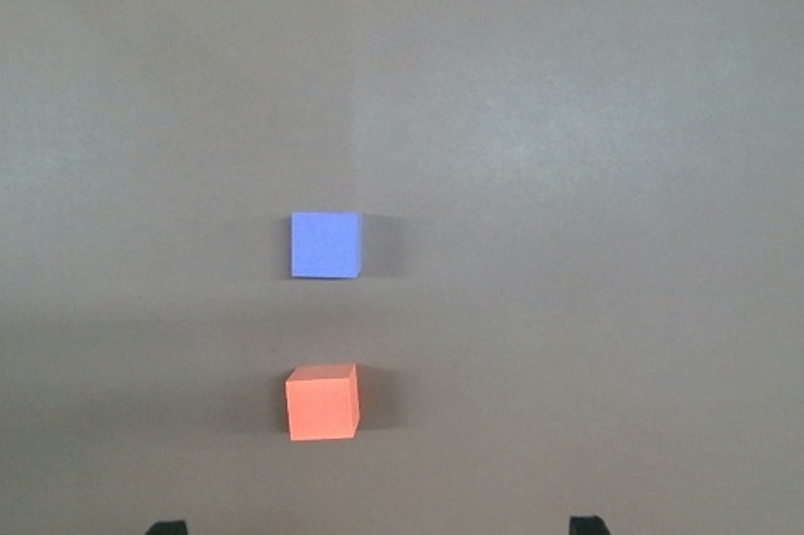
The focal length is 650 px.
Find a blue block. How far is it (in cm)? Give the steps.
Location: (328, 238)
Opposite edges: (293, 245), (361, 245)
Size in pixels = 361 − 293 = 68 px
True size ≈ 6.4 cm
Distance from the camera = focal length × true size / size in pixels = 650 × 6.4 / 68 = 61.2 cm
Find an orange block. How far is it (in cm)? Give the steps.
Location: (321, 391)
Opposite edges: (288, 404), (358, 400)
Size in pixels = √((358 − 288)² + (404 − 400)²) = 70 px
True size ≈ 6.8 cm
Distance from the camera = focal length × true size / size in pixels = 650 × 6.8 / 70 = 63.1 cm
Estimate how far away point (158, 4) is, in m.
0.63
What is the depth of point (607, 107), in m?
0.64
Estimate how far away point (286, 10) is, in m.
0.63
